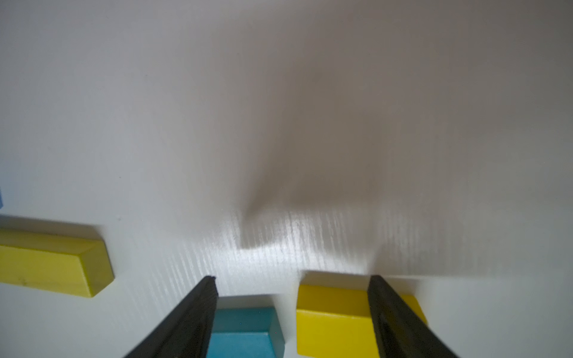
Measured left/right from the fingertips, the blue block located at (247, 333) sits 0.02 m to the left.
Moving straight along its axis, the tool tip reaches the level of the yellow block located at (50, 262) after 0.02 m.
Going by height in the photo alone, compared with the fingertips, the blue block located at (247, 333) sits lower.
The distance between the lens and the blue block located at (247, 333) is 0.11 m.
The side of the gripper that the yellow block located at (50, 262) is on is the left.
